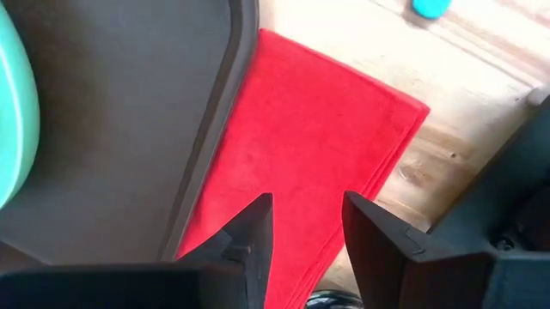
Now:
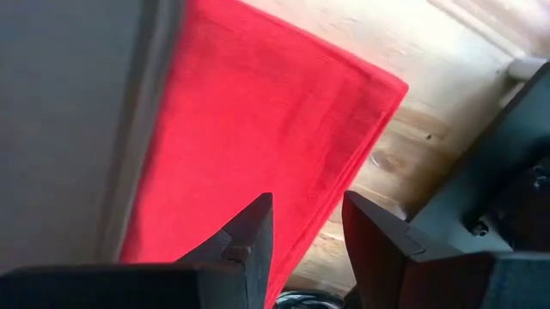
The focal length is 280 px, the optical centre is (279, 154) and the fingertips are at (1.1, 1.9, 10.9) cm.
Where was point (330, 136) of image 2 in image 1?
[360, 147]
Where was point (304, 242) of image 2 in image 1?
[332, 248]
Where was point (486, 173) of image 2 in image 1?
[505, 189]
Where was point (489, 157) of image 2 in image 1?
[507, 173]
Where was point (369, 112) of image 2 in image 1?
[394, 128]
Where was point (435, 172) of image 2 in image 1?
[458, 188]
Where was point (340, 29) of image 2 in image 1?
[371, 63]
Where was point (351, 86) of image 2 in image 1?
[378, 106]
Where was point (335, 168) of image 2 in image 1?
[363, 178]
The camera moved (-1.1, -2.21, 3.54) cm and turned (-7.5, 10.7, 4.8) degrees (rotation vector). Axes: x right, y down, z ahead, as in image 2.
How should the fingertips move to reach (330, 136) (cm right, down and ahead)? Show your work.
In image 1: (360, 147)
Lens distortion: small
With the camera's turn undone = (360, 147) rotated by (7.5, -10.7, -4.8) degrees = (304, 106)
Parallax in y = 106 − 136 = -30 px
Pixels from centre = 106 − 154 = -48 px
Depth = (focal length × move down − pixels from centre × move ahead) / parallax = (280 × (-2.21) − (-48) × 3.54) / (-30) = (-618.8 − (-169.92)) / (-30) = -448.88 / (-30) = 15.0 cm
Right of the camera = (x − centre x) × depth / focal length = (330 − 279) × 15.0 / 280 = 2.7 cm
Down from the camera = (y − centre y) × depth / focal length = (136 − 154) × 15.0 / 280 = -1.0 cm
Offset = (right, down, depth) − fingertips = (2.7, -1.0, 15.0) − (1.1, 1.9, 10.9) = (1.6, -2.9, 4.1) cm
If I closed now, would that point be between the fingertips? no
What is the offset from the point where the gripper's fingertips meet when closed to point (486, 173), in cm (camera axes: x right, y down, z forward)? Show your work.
In image 1: (505, 189)
Lens distortion: small
With the camera's turn undone = (505, 189) rotated by (7.5, -10.7, -4.8) degrees = (429, 135)
Parallax in x = 429 − 486 = -57 px
Pixels from centre = 429 − 279 = 150 px
Depth = (focal length × move right − pixels from centre × move ahead) / parallax = (280 × (-1.1) − 150 × 3.54) / (-57) = (-308 − 531) / (-57) = -839 / (-57) = 14.7 cm
Right of the camera = (x − centre x) × depth / focal length = (486 − 279) × 14.7 / 280 = 10.9 cm
Down from the camera = (y − centre y) × depth / focal length = (173 − 154) × 14.7 / 280 = 1.0 cm
Offset = (right, down, depth) − fingertips = (10.9, 1.0, 14.7) − (1.1, 1.9, 10.9) = (9.8, -0.9, 3.8) cm
If I closed now, would that point be between the fingertips? no
